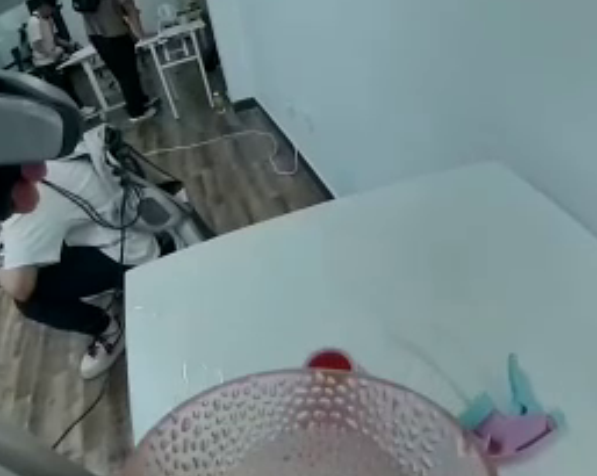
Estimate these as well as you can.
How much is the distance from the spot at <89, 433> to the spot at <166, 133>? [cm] ~267.3 cm
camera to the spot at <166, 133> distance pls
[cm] Looks like 315.1 cm.
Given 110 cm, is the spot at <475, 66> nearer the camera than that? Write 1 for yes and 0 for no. 1
